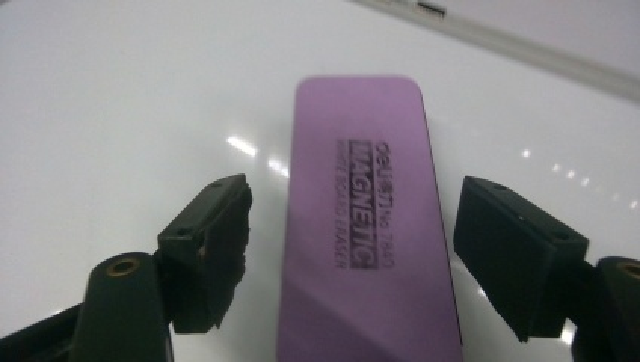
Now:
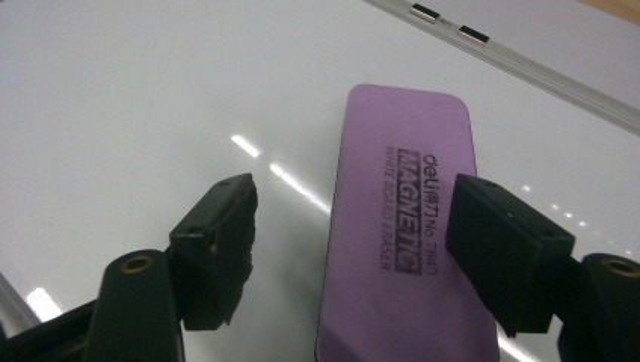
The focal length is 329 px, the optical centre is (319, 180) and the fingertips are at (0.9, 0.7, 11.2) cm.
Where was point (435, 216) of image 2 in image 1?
[390, 207]
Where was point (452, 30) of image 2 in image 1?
[407, 9]
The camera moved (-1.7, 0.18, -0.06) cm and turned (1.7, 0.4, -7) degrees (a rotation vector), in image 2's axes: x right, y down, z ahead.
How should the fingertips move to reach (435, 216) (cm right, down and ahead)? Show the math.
In image 1: (390, 207)
Lens distortion: small
Corrected for the turn = (390, 207) rotated by (-1.7, -0.4, 7) degrees = (383, 225)
Shift in x = 383 − 435 = -52 px
Pixels from centre = 383 − 319 = 64 px
Depth = (focal length × move right − pixels from centre × move ahead) / shift = (329 × (-1.7) − 64 × (-0.06)) / (-52) = (-559.3 − (-3.84)) / (-52) = -555.46 / (-52) = 10.7 cm
Right of the camera = (x − centre x) × depth / focal length = (435 − 319) × 10.7 / 329 = 3.8 cm
Down from the camera = (y − centre y) × depth / focal length = (216 − 180) × 10.7 / 329 = 1.2 cm
Offset = (right, down, depth) − fingertips = (3.8, 1.2, 10.7) − (0.9, 0.7, 11.2) = (2.9, 0.5, -0.5) cm
Between the fingers? maybe
